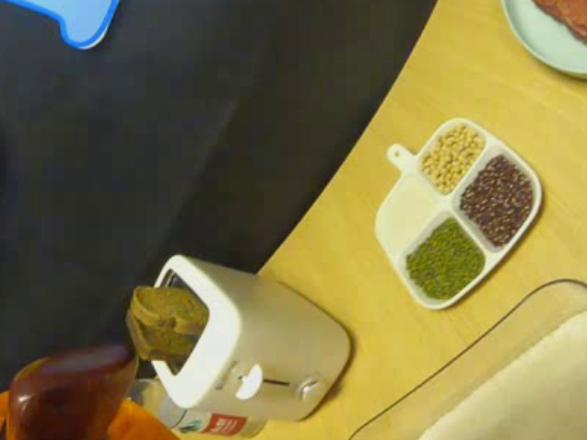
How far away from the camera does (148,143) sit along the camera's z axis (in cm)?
53.0

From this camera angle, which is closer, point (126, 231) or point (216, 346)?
point (216, 346)

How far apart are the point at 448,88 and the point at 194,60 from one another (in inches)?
11.32

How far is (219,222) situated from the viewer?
0.618 m

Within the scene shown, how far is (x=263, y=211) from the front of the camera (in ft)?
2.061

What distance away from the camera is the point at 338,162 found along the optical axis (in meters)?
0.620

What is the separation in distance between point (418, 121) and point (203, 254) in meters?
0.343

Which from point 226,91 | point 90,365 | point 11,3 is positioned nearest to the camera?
point 90,365

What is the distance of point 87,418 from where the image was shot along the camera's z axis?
8.7cm

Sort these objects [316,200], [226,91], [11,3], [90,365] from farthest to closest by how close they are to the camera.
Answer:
[316,200], [226,91], [11,3], [90,365]

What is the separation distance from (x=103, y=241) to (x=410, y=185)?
39.1cm

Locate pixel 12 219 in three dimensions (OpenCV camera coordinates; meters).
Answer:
(-0.354, 0.002, 0.527)

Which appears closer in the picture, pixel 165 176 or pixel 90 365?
pixel 90 365

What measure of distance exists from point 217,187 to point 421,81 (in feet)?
0.963

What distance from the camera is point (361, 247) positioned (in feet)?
1.785

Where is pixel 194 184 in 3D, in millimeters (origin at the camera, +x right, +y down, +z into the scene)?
(-122, -50, 576)

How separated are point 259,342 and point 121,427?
0.979 feet

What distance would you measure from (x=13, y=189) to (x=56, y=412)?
0.526m

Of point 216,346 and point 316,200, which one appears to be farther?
point 316,200

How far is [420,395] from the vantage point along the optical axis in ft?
1.317

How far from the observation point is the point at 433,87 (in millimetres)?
509

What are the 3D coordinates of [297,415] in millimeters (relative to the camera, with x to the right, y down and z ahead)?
(26, 230, 478)

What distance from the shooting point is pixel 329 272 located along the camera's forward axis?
0.575m
